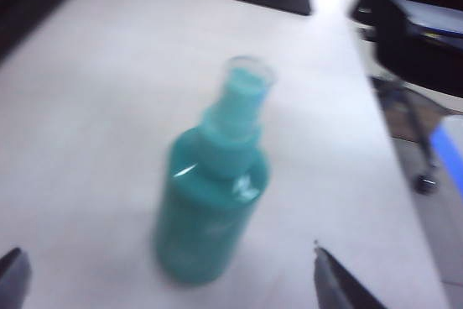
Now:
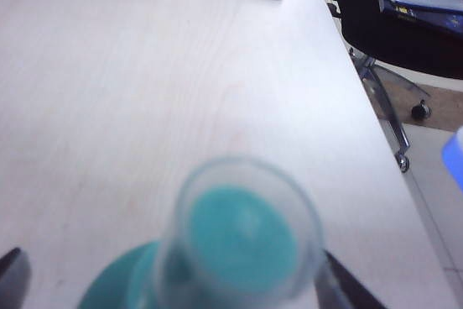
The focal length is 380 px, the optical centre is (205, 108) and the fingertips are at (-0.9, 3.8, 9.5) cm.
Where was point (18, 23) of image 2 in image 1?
[118, 23]
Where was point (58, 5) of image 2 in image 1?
[144, 13]
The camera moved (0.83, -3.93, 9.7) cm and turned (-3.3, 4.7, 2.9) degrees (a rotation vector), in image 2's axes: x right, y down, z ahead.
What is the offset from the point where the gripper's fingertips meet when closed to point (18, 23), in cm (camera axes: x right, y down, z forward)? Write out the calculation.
Same point in image 1: (118, 23)
Lens distortion: small
Without the rotation = (118, 23) rotated by (3.3, -4.7, -2.9) degrees = (78, 3)
Parallax in x = 78 - 18 = 60 px
Pixels from centre = 78 - 205 = -127 px
Depth = (focal length × move right - pixels from centre × move ahead) / parallax = (380 × 0.83 - (-127) × 9.7) / 60 = (315.4 - (-1231.9)) / 60 = 1547.3 / 60 = 25.8 cm
Right of the camera ≈ -12.5 cm
Down from the camera ≈ -5.7 cm
From the fingertips = (right, down, depth) - fingertips = (-12.5, -5.7, 25.8) - (-0.9, 3.8, 9.5) = (-11.6, -9.5, 16.3) cm
Would closing now pinch that exact spot? no
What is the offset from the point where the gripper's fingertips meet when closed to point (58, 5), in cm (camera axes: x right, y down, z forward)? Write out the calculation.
Same point in image 1: (144, 13)
Lens distortion: small
Without the rotation = (144, 13) rotated by (3.3, -4.7, -2.9) degrees = (105, -8)
Parallax in x = 105 - 58 = 47 px
Pixels from centre = 105 - 205 = -100 px
Depth = (focal length × move right - pixels from centre × move ahead) / parallax = (380 × 0.83 - (-100) × 9.7) / 47 = (315.4 - (-970)) / 47 = 1285.4 / 47 = 27.3 cm
Right of the camera = (x - centre x) × depth / focal length = (58 - 205) × 27.3 / 380 = -10.6 cm
Down from the camera = (y - centre y) × depth / focal length = (5 - 108) × 27.3 / 380 = -7.4 cm
From the fingertips = (right, down, depth) - fingertips = (-10.6, -7.4, 27.3) - (-0.9, 3.8, 9.5) = (-9.7, -11.2, 17.8) cm
Would closing now pinch that exact spot? no
